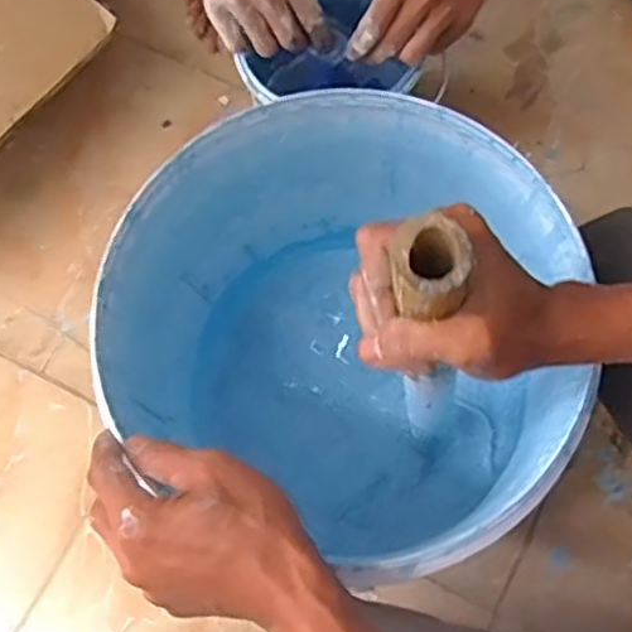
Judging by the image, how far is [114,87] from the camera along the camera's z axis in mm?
991

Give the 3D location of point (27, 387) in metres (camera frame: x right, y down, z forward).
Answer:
(-0.299, 0.076, 0.859)

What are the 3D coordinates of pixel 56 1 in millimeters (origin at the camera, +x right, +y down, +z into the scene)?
(-268, -329, 860)

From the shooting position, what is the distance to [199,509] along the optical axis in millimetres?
400

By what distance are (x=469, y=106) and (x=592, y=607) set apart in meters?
0.591

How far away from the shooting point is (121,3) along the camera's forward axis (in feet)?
3.321

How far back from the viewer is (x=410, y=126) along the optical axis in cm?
54.0

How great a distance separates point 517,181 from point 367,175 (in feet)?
0.478

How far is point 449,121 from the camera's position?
1.699ft

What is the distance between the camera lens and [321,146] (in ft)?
1.900

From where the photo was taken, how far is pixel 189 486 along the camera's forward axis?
1.352 feet

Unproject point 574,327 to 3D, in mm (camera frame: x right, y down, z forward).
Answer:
(130, 6, 387)

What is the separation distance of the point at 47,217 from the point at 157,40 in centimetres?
25.6

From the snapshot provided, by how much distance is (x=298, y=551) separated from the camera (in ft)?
1.290

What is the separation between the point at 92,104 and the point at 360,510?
23.82 inches

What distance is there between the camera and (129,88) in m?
0.987
